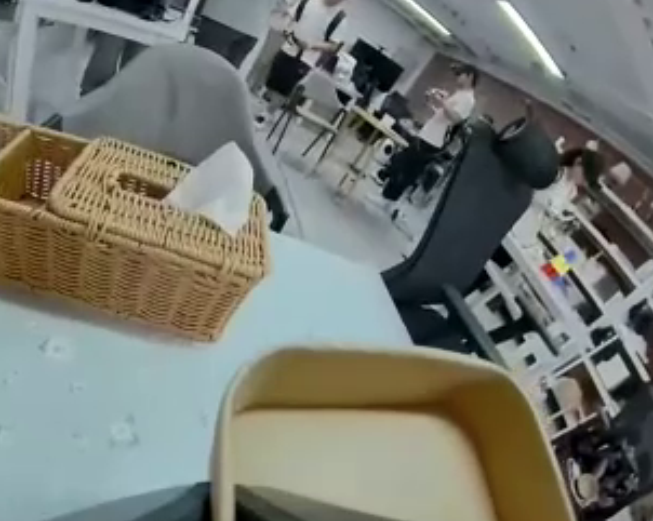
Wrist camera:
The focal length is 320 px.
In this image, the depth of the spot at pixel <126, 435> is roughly 181mm.
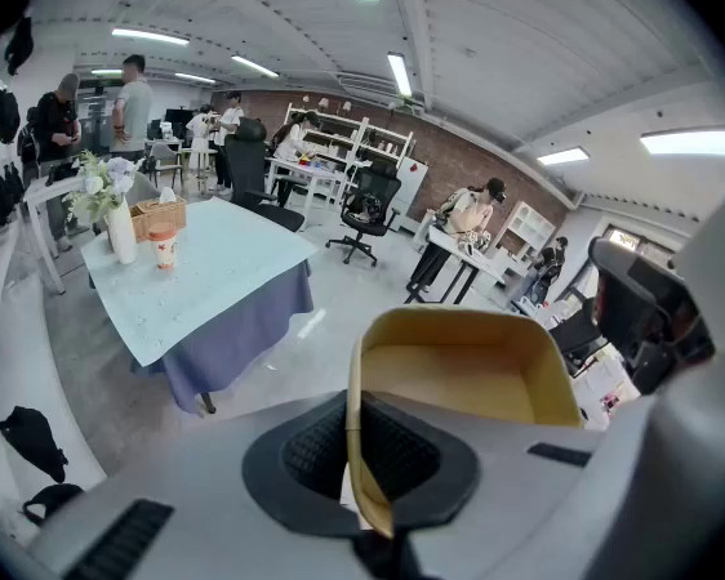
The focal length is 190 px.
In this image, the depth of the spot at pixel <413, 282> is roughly 2269mm.
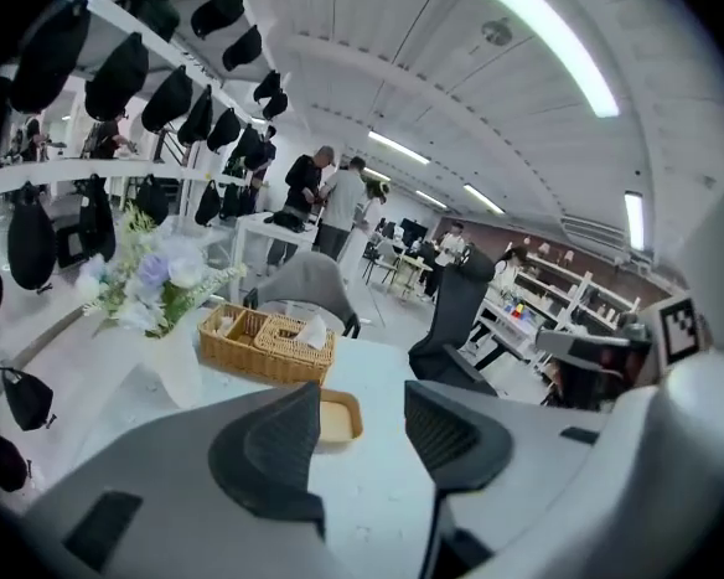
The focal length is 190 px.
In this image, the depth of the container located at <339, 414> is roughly 373mm.
